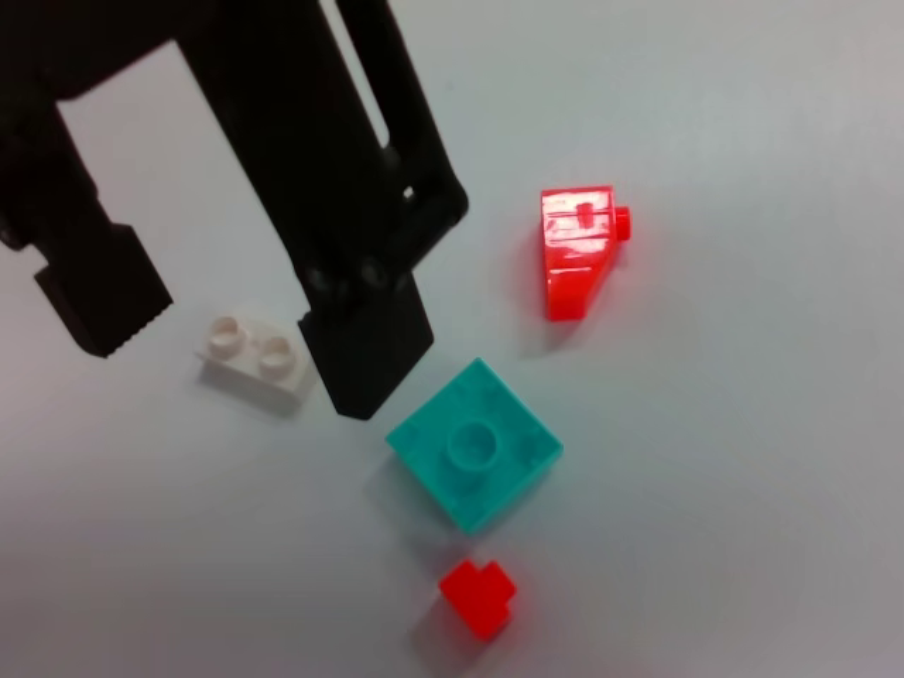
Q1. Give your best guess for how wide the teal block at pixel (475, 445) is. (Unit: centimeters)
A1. 3.1 cm or so.

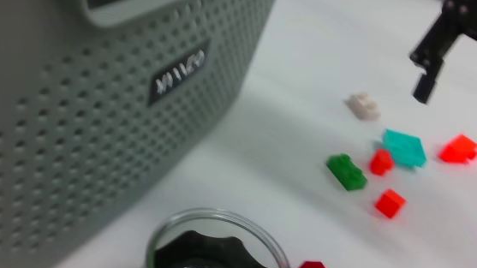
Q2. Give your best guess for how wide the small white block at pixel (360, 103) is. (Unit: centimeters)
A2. 2.0 cm or so.

